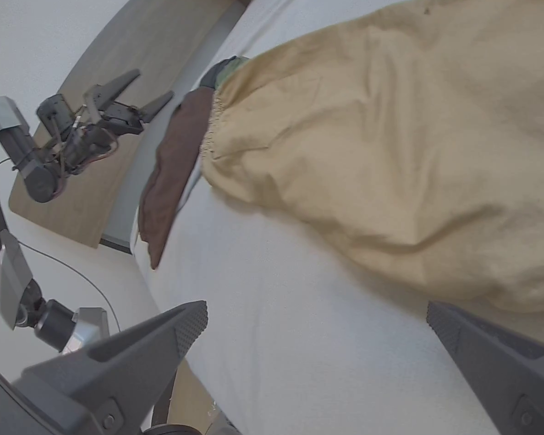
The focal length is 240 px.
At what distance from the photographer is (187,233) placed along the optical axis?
0.40m

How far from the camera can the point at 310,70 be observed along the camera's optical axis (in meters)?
0.24

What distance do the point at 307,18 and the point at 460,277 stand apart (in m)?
0.49

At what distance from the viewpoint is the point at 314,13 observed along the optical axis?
343mm

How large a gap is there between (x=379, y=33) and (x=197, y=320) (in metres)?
0.27

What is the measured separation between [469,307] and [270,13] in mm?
821

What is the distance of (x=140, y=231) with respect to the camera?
60.6cm

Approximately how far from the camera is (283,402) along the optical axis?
16.2 centimetres

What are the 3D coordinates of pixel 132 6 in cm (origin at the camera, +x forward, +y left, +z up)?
(73.3, 65.8, 87.2)

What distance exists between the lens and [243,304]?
233mm

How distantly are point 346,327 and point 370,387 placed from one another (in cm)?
4.0

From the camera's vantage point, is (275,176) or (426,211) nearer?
(426,211)

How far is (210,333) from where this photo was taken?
0.26 meters

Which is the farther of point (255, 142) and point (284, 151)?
point (255, 142)

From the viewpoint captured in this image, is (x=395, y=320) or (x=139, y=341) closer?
(x=139, y=341)

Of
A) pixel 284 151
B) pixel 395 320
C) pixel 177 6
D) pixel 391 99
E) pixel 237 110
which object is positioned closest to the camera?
pixel 395 320

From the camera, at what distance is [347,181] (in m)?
0.15

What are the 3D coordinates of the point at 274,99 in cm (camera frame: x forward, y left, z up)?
(27.6, 0.0, 14.6)

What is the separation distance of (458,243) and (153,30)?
49.07 inches

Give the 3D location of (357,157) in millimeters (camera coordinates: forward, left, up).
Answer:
(159, -61, 43)

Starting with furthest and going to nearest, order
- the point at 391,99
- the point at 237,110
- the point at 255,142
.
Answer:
the point at 237,110 → the point at 255,142 → the point at 391,99

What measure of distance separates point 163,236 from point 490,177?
0.53 meters

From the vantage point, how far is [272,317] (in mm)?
197
